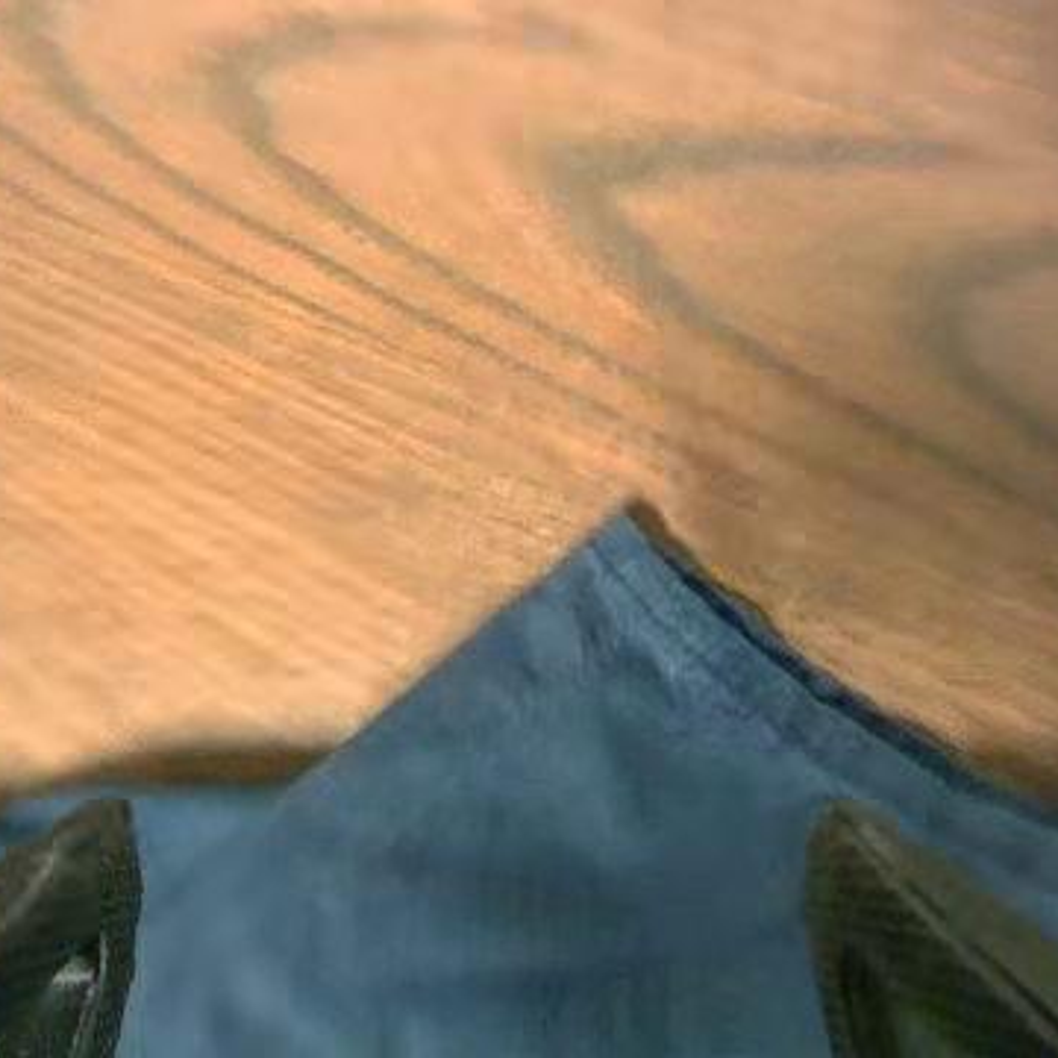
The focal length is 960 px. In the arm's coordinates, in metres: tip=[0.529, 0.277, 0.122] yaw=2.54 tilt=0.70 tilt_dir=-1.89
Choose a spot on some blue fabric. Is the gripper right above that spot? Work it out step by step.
Blue fabric: pixel (512, 891)
Where the gripper would land: (598, 808)
Offset right in the picture ≈ -0.020 m
Offset up in the picture ≈ -0.019 m
Picture right, in the arm's axes = (cos(yaw), sin(yaw)) = (cos(2.54), sin(2.54)) = (-0.824, 0.566)
Picture up, in the arm's axes = (-sin(yaw), cos(yaw)) = (-0.566, -0.824)
Move = offset right × picture right + offset up × picture up = -0.020 × (-0.824, 0.566) + (-0.019) × (-0.566, -0.824) = (0.027, 0.004) m
Target = tip + move = (0.529, 0.277) + (0.027, 0.004) = (0.556, 0.281) m
Length of the move = √(0.027² + 0.004²) = 0.027 m
Lined up (within 0.02 m)? 0.027 ≥ 0.02, so no
